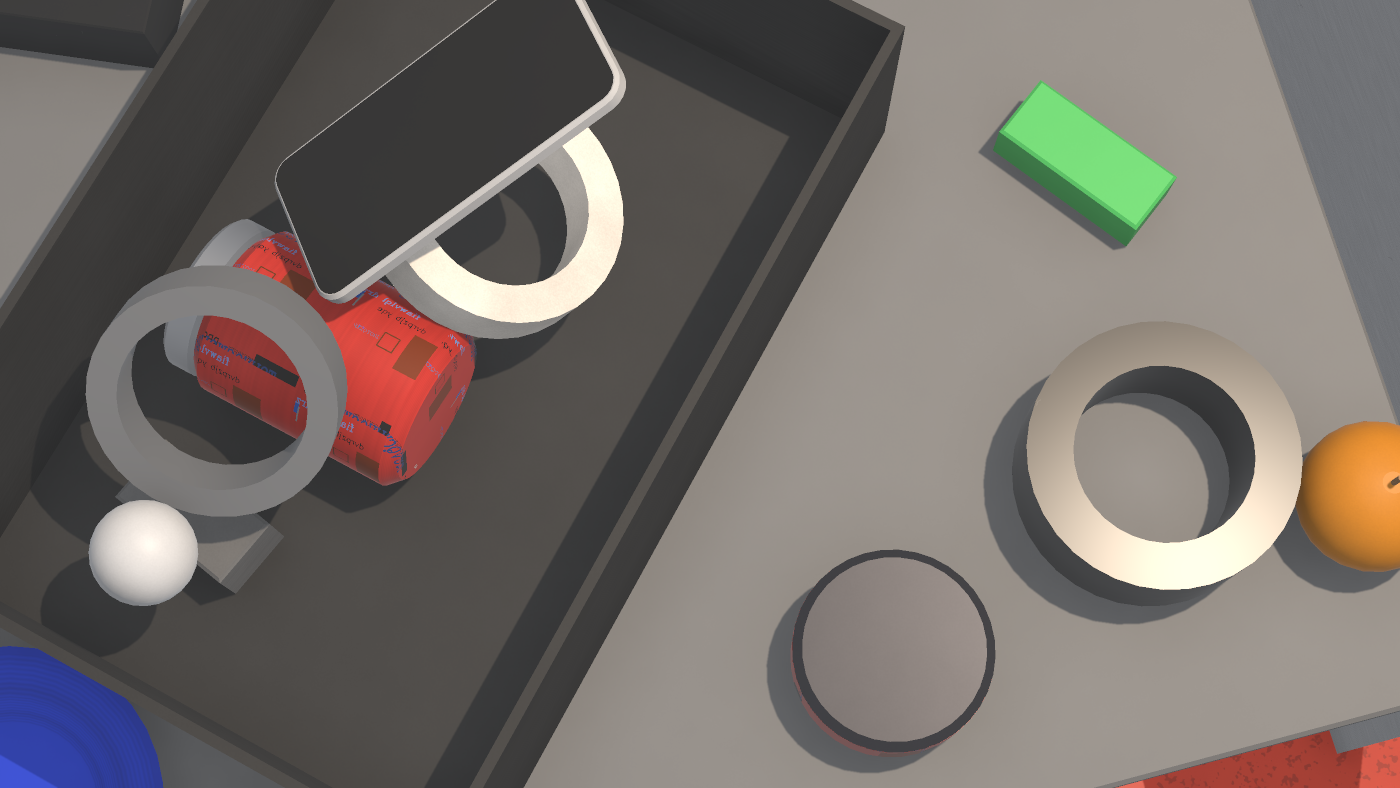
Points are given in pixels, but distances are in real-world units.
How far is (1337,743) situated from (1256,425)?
713 millimetres

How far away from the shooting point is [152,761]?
0.905 m

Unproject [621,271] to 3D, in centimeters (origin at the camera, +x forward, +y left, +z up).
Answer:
(96.7, 3.5, 5.5)

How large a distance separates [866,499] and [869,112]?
17.1cm

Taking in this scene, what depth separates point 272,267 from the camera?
893 mm

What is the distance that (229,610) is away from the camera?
932mm

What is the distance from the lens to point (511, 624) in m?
0.929

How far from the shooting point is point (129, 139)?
86.8 centimetres

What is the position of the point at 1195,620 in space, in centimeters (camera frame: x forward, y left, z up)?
(92.9, -21.5, -9.8)

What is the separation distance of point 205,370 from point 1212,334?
425mm

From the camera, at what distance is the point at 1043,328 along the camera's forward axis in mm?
961

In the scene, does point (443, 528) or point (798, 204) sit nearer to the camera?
point (798, 204)

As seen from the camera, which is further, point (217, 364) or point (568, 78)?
point (217, 364)

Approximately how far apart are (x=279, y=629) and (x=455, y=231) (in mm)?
195

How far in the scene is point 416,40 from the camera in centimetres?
99.5

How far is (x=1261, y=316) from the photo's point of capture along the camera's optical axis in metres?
0.961

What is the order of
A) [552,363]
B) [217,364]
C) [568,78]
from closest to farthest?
1. [568,78]
2. [217,364]
3. [552,363]
